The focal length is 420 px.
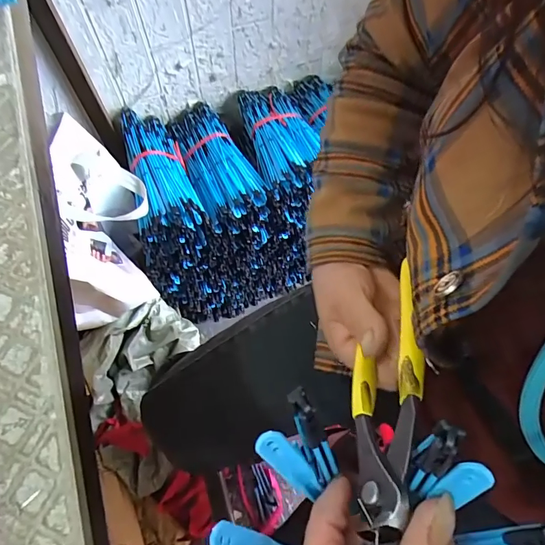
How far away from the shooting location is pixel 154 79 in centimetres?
80.3

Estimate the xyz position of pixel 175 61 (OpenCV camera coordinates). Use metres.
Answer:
(-0.184, -0.399, 0.788)

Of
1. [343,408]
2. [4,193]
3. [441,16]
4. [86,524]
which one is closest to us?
[86,524]

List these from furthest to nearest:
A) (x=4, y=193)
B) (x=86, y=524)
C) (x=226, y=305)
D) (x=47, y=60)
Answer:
(x=226, y=305) → (x=47, y=60) → (x=4, y=193) → (x=86, y=524)

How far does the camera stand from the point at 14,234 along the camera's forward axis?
26.9 cm

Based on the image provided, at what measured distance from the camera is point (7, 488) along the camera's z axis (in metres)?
0.21

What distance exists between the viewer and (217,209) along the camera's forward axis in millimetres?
726

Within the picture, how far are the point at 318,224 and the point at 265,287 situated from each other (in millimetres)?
702

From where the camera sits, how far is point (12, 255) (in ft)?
0.87

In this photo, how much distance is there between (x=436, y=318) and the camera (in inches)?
7.30

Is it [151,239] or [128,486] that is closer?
[151,239]

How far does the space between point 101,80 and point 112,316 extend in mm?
436

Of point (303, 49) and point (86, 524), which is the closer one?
point (86, 524)

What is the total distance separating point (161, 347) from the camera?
2.784 feet

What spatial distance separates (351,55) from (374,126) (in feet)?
0.21

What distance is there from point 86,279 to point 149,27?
1.462 feet

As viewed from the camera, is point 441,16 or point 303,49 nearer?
point 441,16

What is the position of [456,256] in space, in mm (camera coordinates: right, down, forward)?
(87, -8, 197)

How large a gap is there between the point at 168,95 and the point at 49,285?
69.7 centimetres

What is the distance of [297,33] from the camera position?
81.9 cm

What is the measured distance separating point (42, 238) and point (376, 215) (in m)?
0.24

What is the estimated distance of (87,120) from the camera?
0.81 m

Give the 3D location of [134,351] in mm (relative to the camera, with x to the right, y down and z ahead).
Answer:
(-278, 160, 841)
